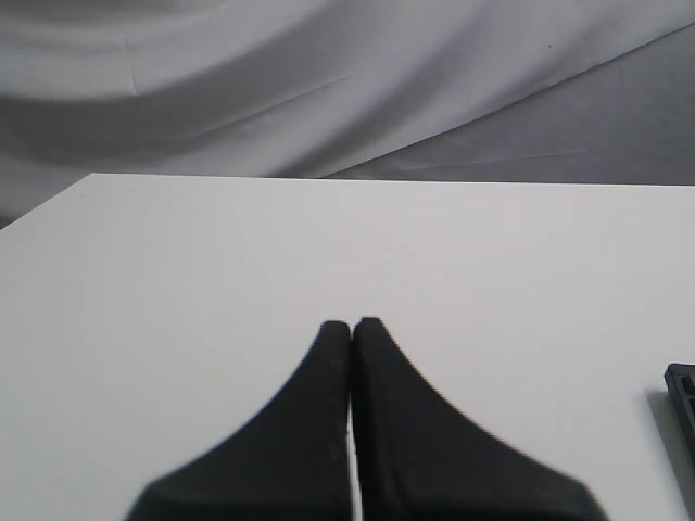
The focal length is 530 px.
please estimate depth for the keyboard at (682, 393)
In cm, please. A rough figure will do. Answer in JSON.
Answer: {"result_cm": 31}
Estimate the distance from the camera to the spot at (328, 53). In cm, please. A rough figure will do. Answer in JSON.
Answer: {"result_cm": 109}
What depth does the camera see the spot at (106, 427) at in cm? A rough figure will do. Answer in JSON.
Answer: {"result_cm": 35}
